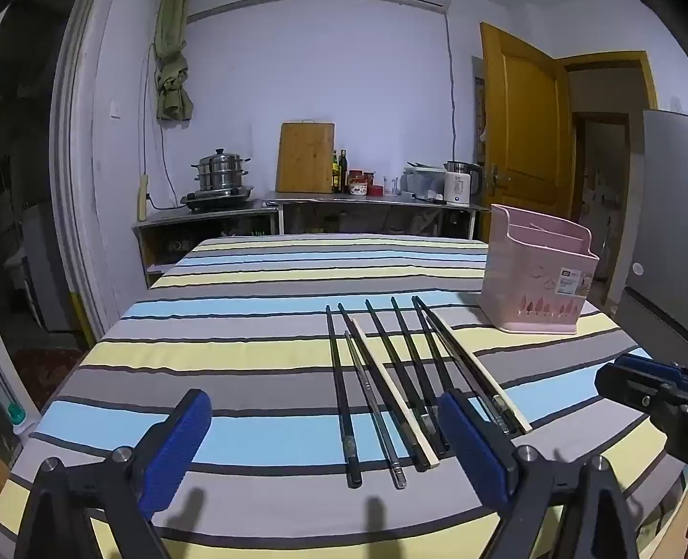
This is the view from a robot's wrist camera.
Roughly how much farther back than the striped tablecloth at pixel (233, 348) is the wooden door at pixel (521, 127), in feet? around 3.7 ft
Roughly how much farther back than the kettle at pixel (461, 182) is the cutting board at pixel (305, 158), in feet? around 0.8 ft
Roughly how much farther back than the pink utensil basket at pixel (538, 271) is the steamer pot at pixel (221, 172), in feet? around 3.4 ft
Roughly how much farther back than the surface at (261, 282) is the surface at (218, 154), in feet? around 2.9 ft
